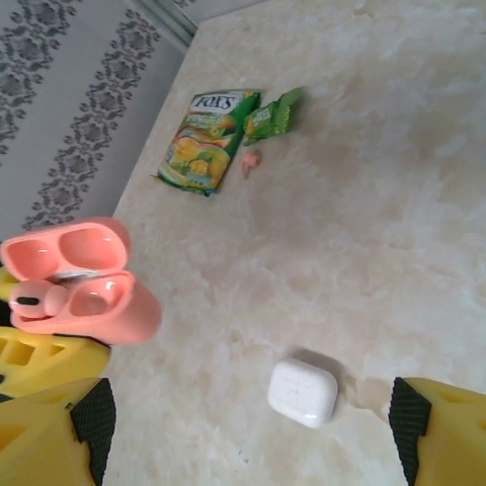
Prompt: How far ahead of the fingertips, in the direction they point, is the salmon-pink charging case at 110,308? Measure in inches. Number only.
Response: 2.3

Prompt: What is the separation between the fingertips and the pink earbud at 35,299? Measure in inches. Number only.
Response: 4.0

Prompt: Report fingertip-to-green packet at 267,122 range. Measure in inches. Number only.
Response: 15.6

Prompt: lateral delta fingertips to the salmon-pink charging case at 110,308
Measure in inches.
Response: left by 2.1

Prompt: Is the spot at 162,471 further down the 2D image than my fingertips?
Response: yes

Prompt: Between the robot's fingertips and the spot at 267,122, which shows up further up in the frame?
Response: the spot at 267,122

